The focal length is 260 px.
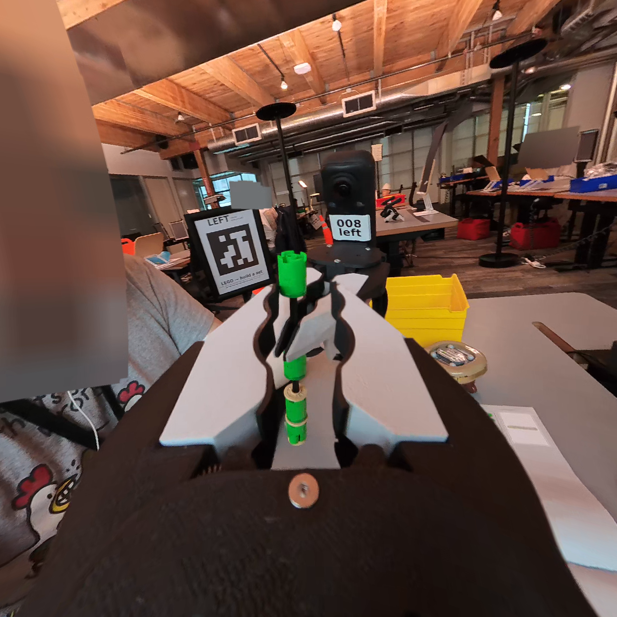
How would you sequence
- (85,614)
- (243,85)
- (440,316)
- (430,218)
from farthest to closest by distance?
(243,85) → (430,218) → (440,316) → (85,614)

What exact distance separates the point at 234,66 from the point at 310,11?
10.198 ft

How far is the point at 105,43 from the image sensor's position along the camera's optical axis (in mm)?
2605

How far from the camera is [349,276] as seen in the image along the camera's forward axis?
0.216 m

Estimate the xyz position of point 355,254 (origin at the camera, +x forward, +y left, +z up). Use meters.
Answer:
(0.247, -0.045, 0.050)

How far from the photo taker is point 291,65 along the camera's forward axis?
4.784 m

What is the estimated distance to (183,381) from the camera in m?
0.078

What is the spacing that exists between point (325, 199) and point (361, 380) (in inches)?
8.07

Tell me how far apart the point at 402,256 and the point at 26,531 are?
3915 millimetres

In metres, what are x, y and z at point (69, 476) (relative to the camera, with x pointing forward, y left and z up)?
(0.290, 0.266, -0.188)

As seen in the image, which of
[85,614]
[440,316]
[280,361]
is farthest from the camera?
[440,316]

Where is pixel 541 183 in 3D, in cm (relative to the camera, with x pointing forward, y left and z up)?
(306.6, -273.0, 145.8)

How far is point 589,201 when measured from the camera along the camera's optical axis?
209.6 centimetres

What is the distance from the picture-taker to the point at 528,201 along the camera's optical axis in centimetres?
278.1

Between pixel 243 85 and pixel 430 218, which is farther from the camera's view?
pixel 243 85

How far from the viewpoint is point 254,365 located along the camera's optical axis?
3.30 inches

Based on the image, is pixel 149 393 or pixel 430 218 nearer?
pixel 149 393

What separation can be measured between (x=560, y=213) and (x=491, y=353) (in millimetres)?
4391

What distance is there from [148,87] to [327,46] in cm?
304.9

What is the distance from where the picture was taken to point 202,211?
0.843 metres

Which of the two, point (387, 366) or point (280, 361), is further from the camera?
point (280, 361)

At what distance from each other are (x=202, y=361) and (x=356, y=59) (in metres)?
6.833

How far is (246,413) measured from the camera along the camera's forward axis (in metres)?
0.068
